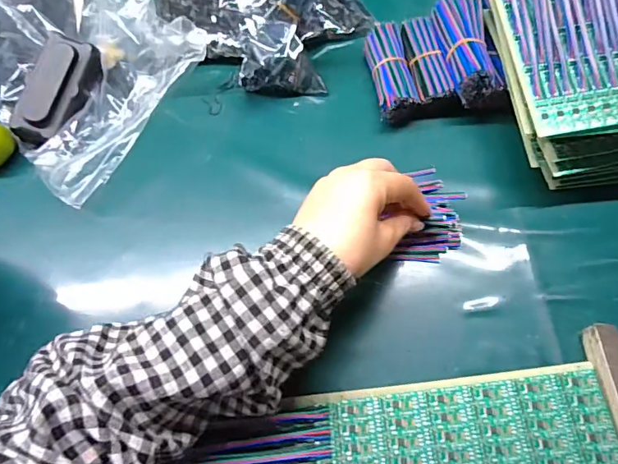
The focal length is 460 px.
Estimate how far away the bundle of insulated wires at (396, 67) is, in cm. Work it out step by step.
Edges: (376, 24), (406, 123)
Actual size ≈ 10.3 cm
Size in the image = sqrt((406 - 376)^2 + (123 - 24)^2) = 103 px
Depth = focal length * actual size / size in the image = 460 * 10.3 / 103 = 46.0 cm
